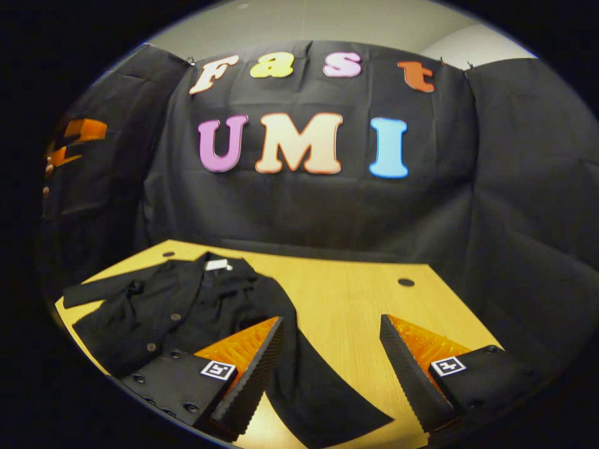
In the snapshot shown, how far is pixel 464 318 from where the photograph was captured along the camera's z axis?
0.295 metres

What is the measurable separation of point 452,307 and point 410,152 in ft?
2.296

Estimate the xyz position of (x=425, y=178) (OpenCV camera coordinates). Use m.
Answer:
(0.524, -0.239, 0.739)

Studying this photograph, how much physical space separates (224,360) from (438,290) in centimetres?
55.4

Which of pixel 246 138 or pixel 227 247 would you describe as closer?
pixel 246 138

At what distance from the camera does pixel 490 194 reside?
59.1cm

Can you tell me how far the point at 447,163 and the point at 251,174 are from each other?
0.871m

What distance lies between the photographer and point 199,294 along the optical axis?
1.406 ft

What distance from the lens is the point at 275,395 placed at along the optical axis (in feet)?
0.582

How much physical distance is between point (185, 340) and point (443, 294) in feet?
2.000

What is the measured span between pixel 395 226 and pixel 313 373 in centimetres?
76.0

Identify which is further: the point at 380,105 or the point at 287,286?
the point at 380,105

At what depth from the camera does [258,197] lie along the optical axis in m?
0.891

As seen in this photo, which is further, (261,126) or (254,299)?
(261,126)

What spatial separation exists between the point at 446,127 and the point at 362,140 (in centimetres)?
42.6

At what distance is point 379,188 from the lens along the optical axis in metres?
0.792

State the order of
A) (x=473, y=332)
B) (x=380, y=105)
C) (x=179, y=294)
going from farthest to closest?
(x=380, y=105)
(x=179, y=294)
(x=473, y=332)

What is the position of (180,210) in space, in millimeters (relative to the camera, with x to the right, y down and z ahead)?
(-643, -101, 964)

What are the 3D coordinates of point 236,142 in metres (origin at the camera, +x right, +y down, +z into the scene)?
(-0.296, -0.431, 0.850)

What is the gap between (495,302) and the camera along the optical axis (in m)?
0.492

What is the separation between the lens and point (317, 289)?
0.479 m

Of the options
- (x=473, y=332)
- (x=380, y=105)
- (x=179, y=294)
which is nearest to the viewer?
(x=473, y=332)

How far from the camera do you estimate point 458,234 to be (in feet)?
2.464
